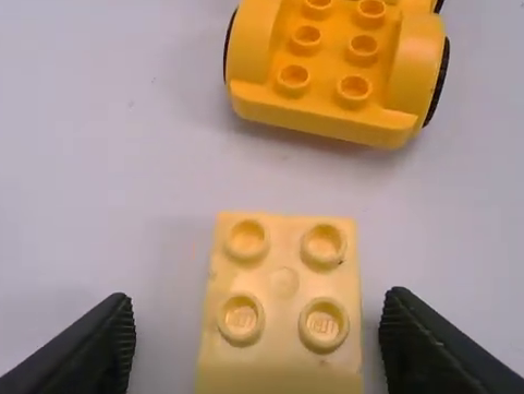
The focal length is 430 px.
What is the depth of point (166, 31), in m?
0.16
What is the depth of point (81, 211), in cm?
12.1
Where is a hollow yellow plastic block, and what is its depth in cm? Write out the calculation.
Position in the image: (280, 354)
Opposite edges: (204, 314), (361, 314)
Apparent size = 361 - 204 = 157 px
True size ≈ 3.1 cm
Distance = focal length · true size / apparent size = 430 · 3.1 / 157 = 8.5 cm
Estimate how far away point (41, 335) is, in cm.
10.4
